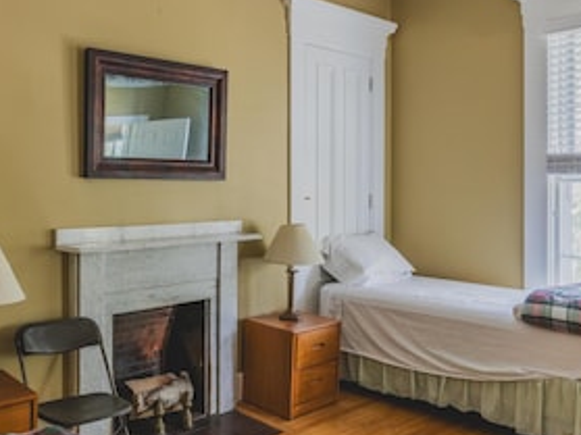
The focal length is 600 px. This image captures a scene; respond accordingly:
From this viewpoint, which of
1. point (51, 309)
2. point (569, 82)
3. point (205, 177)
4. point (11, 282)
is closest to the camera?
point (11, 282)

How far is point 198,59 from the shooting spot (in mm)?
3503

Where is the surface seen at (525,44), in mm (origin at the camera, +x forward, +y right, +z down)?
(4392, 1531, -1172)

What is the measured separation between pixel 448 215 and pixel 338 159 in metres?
0.95

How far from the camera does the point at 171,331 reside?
12.0ft

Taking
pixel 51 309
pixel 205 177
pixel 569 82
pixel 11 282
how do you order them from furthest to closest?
pixel 569 82 → pixel 205 177 → pixel 51 309 → pixel 11 282

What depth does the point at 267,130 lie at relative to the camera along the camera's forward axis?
13.1ft

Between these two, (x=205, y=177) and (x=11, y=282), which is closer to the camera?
(x=11, y=282)

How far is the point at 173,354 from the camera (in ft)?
12.1

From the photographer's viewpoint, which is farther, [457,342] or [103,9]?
[457,342]

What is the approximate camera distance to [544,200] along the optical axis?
4.37m

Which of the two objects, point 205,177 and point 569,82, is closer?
point 205,177

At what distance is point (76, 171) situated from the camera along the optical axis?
2901 mm

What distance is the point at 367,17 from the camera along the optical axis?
4662 mm

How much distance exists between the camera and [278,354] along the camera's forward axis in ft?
12.1

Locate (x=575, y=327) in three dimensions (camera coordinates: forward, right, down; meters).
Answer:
(3.28, 1.34, 0.53)

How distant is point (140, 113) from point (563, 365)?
2.51m

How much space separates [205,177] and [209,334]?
93 centimetres

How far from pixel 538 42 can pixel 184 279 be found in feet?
9.33

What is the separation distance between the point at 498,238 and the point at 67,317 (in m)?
3.05

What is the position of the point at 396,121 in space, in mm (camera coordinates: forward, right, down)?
(5076, 807, -778)

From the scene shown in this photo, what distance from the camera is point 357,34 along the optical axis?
461 cm

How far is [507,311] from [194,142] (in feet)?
6.49
